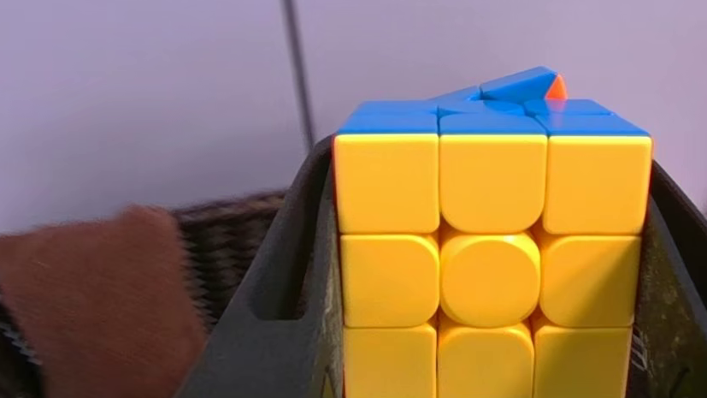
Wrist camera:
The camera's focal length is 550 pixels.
- Suppose the brown cloth near (x=102, y=328) moved straight down the image without any sideways drift. Would it end up in the left half of the frame?
= yes
- Is a left pan the correct fix for the brown cloth near (x=102, y=328) being off-centre?
= yes
